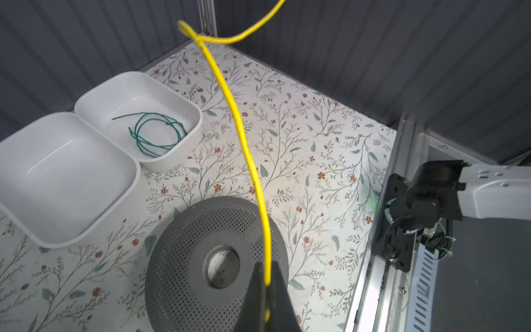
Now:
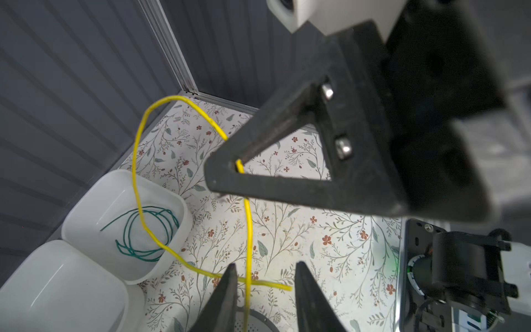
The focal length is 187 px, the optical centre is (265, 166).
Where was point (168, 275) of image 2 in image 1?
[172, 174]
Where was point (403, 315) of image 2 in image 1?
[376, 239]
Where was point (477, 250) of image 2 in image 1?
[446, 169]
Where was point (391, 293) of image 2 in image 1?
[368, 223]
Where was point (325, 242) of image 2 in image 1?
[319, 177]
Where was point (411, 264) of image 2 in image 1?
[388, 203]
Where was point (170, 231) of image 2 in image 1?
[179, 141]
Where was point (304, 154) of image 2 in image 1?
[311, 109]
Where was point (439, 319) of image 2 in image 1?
[403, 245]
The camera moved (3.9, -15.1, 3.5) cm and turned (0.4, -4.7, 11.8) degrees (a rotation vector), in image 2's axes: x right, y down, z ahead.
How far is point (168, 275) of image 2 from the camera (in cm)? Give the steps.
In image 1: (172, 174)
Lens distortion: small, but non-square pixels can throw off triangulation
Depth ≈ 38.0 cm
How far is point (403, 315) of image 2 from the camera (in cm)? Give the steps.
In image 1: (376, 239)
Lens distortion: small, but non-square pixels can throw off triangulation
Depth ≈ 31.6 cm
